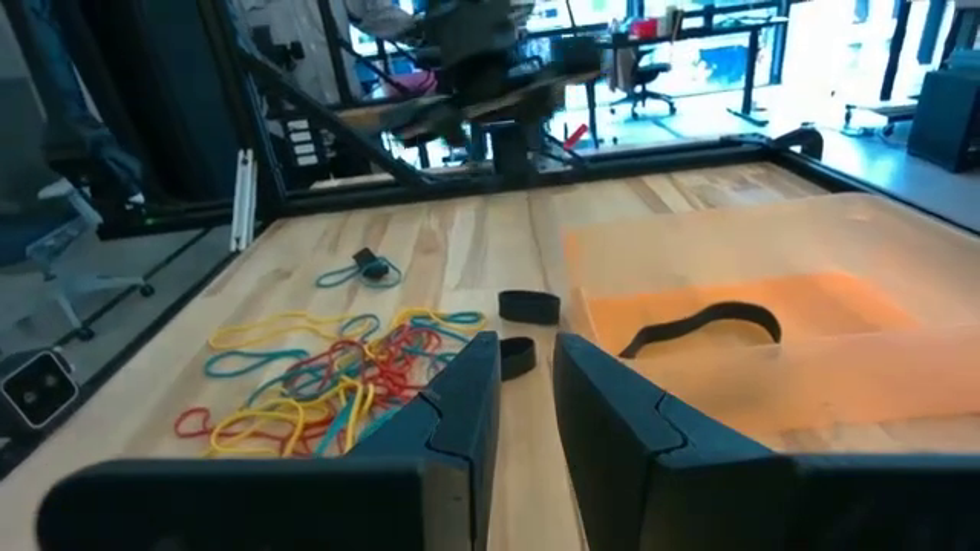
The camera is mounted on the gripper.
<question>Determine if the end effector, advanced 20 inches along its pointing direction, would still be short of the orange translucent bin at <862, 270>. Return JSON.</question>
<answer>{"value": false}</answer>
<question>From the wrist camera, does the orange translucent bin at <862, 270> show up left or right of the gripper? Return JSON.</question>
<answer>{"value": "right"}</answer>
